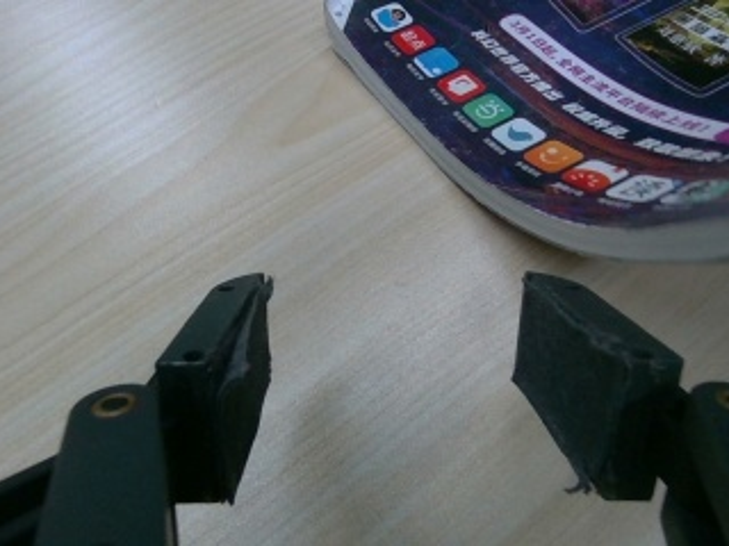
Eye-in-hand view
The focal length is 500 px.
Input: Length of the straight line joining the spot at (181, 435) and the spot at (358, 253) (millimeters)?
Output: Roughly 85 mm in a straight line.
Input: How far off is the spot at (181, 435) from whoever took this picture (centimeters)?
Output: Depth: 7.0 cm.
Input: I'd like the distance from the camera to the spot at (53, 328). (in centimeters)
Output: That's 14.4 cm.
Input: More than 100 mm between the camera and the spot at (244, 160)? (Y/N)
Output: Y
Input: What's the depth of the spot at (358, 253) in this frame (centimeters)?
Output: 14.6 cm, roughly.
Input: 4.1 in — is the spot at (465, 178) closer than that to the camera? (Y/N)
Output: N
